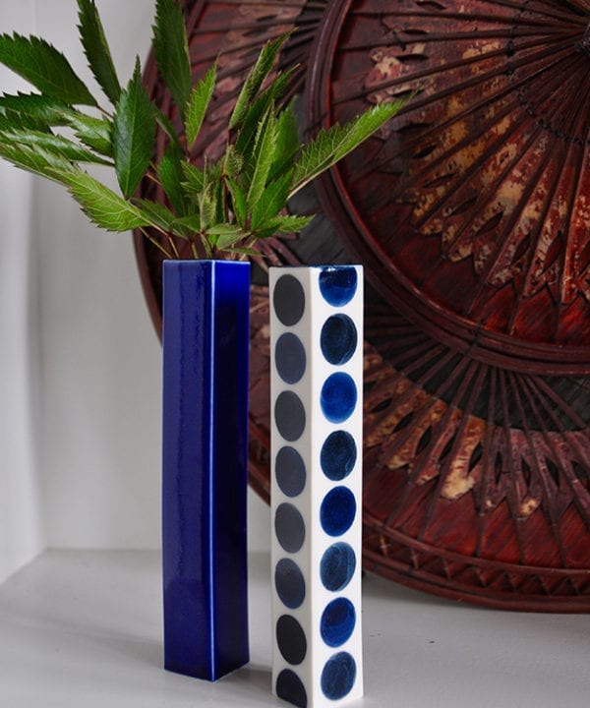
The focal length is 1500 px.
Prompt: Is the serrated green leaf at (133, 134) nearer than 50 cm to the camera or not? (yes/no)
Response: No

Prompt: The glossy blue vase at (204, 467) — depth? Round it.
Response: About 87 cm

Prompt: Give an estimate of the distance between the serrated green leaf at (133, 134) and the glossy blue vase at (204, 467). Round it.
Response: About 20 cm

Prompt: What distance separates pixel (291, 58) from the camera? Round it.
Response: About 101 cm

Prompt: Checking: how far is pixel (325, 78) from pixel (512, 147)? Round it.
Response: About 13 cm

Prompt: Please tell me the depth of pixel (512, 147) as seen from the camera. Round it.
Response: About 98 cm

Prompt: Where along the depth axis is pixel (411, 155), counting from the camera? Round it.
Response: About 100 cm

